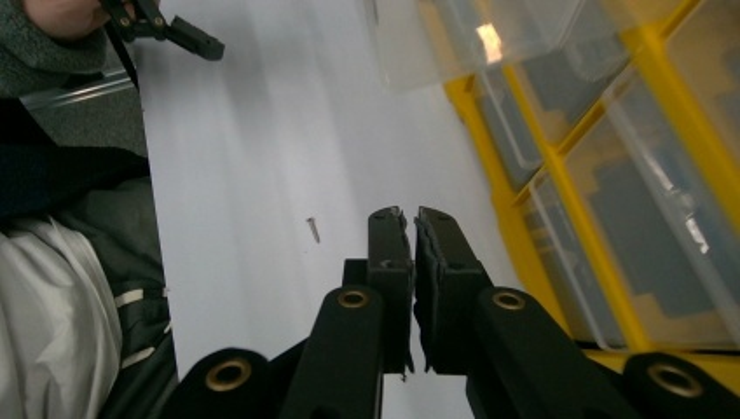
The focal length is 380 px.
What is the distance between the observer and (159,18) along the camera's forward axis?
0.29 metres

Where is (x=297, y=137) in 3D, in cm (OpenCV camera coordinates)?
(-7.2, -7.5, 38.6)

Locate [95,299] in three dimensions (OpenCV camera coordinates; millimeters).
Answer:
(-286, 93, 393)

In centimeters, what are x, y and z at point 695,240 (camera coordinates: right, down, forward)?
(12.7, 1.1, 14.6)

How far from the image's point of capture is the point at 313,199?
362 mm

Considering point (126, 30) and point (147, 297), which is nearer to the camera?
point (126, 30)

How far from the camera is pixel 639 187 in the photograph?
17.2cm

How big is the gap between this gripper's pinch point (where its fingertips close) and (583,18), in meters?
0.10

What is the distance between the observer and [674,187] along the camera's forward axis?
0.15 m

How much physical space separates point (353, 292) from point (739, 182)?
139mm

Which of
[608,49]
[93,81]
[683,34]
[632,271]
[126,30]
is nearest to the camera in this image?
[683,34]

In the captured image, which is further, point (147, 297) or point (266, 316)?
point (147, 297)

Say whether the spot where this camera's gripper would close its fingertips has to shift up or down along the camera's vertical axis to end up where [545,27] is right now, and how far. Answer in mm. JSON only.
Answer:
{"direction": "up", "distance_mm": 75}

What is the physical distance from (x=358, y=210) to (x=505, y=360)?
29.9 cm

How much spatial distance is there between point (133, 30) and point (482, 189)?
12.33 inches

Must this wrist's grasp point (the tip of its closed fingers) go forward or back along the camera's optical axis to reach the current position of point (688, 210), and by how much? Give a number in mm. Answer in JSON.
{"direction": "forward", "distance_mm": 33}

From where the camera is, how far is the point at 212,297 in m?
0.34

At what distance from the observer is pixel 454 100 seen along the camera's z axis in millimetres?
365

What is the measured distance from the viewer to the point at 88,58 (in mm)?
360

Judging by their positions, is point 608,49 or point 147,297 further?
point 147,297

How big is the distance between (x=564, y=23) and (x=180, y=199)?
0.35m

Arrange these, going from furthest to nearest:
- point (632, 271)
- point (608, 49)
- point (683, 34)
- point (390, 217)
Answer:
1. point (632, 271)
2. point (608, 49)
3. point (683, 34)
4. point (390, 217)

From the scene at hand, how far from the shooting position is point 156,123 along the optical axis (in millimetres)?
403

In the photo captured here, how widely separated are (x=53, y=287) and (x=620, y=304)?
481mm

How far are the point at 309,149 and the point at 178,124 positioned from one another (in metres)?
0.15

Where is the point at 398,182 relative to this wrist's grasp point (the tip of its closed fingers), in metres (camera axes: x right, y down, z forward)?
(0.020, -0.035, 0.248)

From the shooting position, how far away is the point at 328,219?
1.161ft
